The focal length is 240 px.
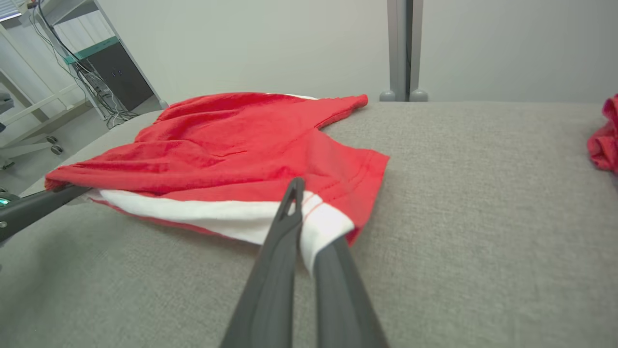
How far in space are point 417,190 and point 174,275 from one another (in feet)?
0.663

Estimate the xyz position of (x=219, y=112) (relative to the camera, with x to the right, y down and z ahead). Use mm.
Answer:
(-121, -80, 325)

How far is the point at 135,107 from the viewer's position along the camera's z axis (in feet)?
6.086

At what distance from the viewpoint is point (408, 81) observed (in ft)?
1.888

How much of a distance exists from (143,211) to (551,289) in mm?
266

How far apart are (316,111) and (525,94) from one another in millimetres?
478

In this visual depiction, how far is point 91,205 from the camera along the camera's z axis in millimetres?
284

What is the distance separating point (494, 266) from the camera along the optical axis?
0.435ft

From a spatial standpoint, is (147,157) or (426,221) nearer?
(426,221)

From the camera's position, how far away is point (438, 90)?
546mm

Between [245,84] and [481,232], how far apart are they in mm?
781

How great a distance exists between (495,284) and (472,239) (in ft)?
0.095

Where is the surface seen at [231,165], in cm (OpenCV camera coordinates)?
(-7.4, -0.4, 22.8)

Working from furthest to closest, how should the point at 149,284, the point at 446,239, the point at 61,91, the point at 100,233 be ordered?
the point at 61,91 > the point at 100,233 > the point at 149,284 > the point at 446,239

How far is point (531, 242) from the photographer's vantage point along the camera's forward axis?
137 mm

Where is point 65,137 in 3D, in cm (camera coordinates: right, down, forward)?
(-198.0, -26.6, 184.4)

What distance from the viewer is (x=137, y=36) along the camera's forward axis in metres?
0.842

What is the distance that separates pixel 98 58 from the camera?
1590mm

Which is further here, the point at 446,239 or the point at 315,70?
the point at 315,70

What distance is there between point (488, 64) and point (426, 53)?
0.407 ft

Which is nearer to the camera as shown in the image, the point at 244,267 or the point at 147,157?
the point at 244,267

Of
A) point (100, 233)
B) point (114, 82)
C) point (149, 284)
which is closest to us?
point (149, 284)

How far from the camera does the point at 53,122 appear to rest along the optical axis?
6.484 feet
